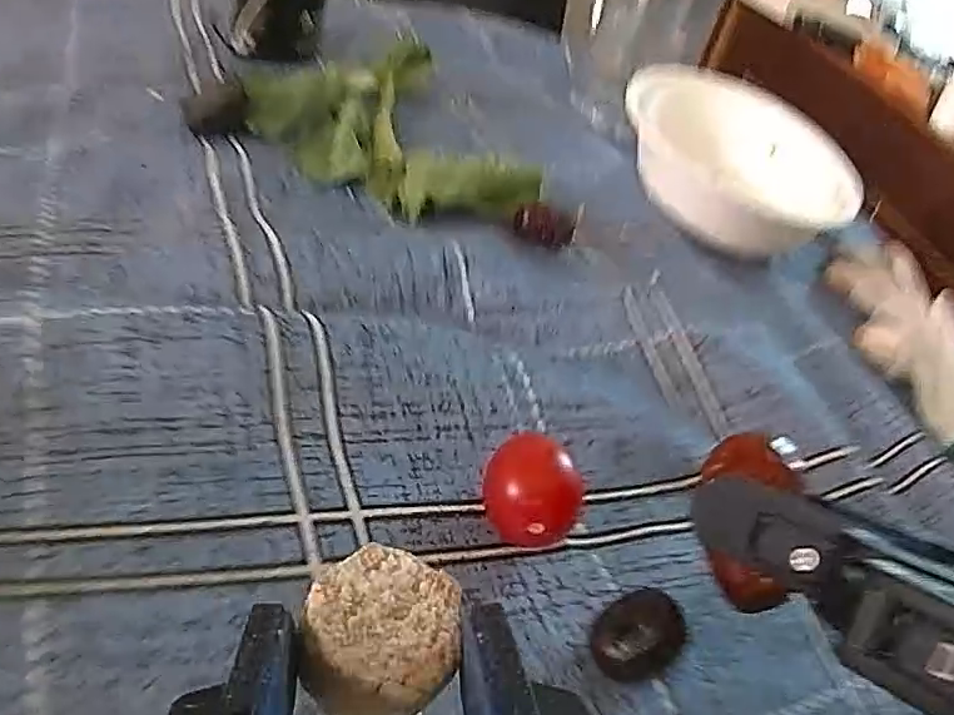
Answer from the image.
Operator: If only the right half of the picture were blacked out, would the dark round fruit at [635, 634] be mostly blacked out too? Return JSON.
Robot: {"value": "yes"}
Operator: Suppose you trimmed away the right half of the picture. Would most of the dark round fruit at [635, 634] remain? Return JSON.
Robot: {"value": "no"}
